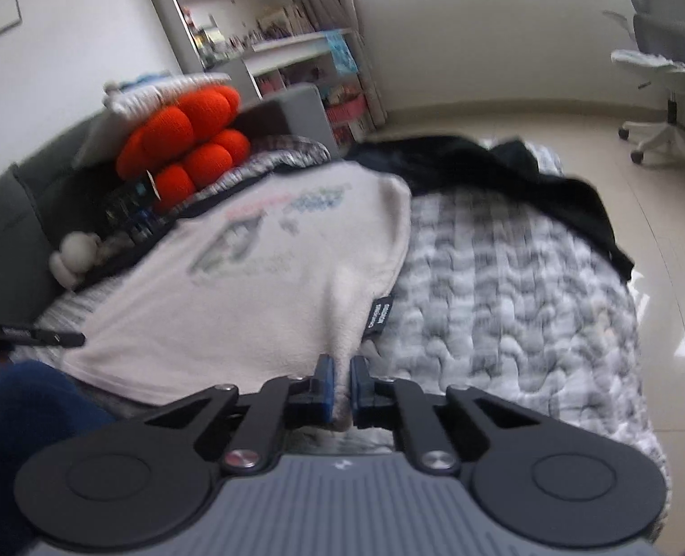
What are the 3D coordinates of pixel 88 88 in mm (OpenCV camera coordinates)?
(-998, -755, 860)

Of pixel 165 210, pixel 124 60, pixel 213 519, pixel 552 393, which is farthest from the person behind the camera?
pixel 124 60

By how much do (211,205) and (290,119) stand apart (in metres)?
0.38

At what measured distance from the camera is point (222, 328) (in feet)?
0.81

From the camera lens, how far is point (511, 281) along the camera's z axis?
215 millimetres

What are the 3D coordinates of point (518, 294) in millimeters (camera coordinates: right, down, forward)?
(119, 11, 204)

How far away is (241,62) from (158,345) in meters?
1.33

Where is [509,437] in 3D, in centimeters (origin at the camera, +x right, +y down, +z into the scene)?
(3.7, 3.5, 6.0)

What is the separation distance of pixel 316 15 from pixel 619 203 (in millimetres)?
1982

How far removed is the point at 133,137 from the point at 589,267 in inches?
34.08

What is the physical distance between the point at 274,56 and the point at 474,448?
1611mm

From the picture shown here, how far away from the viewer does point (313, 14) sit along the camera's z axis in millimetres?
1641

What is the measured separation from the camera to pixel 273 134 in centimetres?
80.8

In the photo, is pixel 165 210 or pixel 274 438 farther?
pixel 165 210

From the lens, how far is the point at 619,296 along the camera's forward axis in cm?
18.4

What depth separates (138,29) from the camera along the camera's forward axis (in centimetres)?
97.1

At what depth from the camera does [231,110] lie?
734 millimetres

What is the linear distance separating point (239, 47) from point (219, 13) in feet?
0.94

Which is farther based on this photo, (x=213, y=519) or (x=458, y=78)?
(x=458, y=78)

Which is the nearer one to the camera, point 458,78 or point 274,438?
point 274,438

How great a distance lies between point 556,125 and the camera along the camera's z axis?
139.7 cm

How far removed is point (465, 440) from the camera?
0.07 meters

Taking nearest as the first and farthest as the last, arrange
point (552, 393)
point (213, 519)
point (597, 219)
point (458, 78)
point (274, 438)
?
point (213, 519)
point (274, 438)
point (552, 393)
point (597, 219)
point (458, 78)
